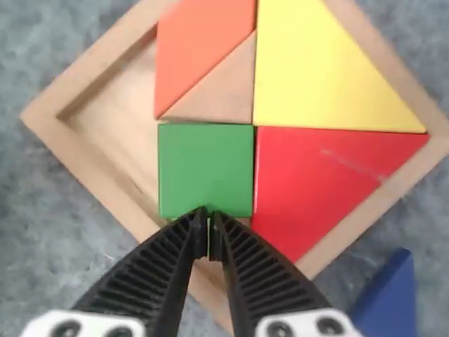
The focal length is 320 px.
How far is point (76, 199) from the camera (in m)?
0.129
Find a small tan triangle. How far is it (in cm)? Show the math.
Location: (221, 92)
Opposite edges: (208, 74), (250, 121)
Span in the image = sqrt((250 - 208)^2 + (121 - 74)^2) = 63 px
Actual span: about 2.4 cm
Depth = focal length * actual span / span in the image = 320 * 2.4 / 63 = 12.2 cm
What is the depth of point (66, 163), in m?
0.121
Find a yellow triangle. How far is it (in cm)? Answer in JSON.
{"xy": [316, 71], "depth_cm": 12.2}
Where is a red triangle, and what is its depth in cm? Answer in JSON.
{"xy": [316, 183], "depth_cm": 12.5}
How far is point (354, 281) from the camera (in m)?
0.138
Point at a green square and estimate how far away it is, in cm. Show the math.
Location: (206, 168)
Opposite edges: (158, 171), (252, 171)
Span in the image = 252 - 158 = 94 px
Actual span: about 3.7 cm
Depth = focal length * actual span / span in the image = 320 * 3.7 / 94 = 12.6 cm
